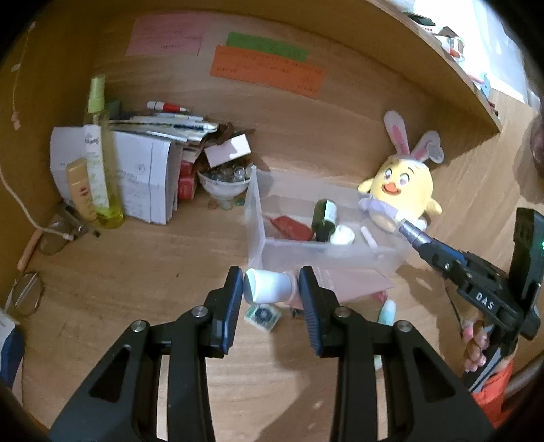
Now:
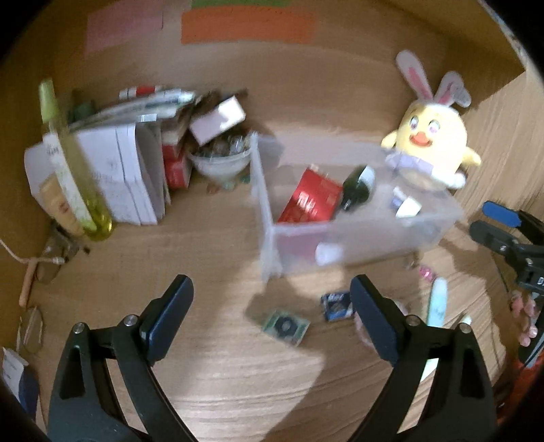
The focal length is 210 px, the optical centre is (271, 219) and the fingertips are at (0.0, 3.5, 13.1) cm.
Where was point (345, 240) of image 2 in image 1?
[317, 257]
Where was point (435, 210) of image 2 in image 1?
[394, 247]
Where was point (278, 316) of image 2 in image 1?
[258, 306]
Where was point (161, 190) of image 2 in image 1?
[172, 198]
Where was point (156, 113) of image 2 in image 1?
[186, 135]
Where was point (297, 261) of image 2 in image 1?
[277, 267]
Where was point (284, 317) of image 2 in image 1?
[262, 308]
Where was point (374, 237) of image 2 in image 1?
[337, 259]
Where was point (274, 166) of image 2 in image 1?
[265, 195]
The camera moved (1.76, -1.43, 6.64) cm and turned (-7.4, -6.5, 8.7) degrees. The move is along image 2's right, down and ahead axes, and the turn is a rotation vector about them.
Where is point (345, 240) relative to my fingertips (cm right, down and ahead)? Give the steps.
Match in image 1: (317, 257)
Lens distortion: small
Corrected for the turn = (317, 257) rotated by (7.4, 6.5, -8.7) degrees = (345, 221)
Disparity in y = 221 - 240 = -19 px
Pixels from centre = 221 - 219 = 2 px
Depth = (focal length * move down - pixels from centre * move ahead) / disparity = (210 * (-1.43) - 2 * 6.64) / (-19) = (-300.3 - 13.28) / (-19) = -313.58 / (-19) = 16.5 cm
Right of the camera ~ 6.1 cm
Down from the camera ~ 1.7 cm
Offset = (right, down, depth) - fingertips = (6.1, 1.7, 16.5) - (0.0, 3.5, 13.1) = (6.1, -1.8, 3.4) cm
Between the fingers? no
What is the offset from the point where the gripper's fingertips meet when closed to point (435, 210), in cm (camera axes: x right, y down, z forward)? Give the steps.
Match in image 1: (394, 247)
Lens distortion: too large to triangulate
Depth ~ 23.8 cm
Right of the camera ~ 23.9 cm
Down from the camera ~ -1.4 cm
Offset = (right, down, depth) - fingertips = (23.9, -1.4, 23.8) - (0.0, 3.5, 13.1) = (23.9, -4.9, 10.7) cm
Between the fingers? no
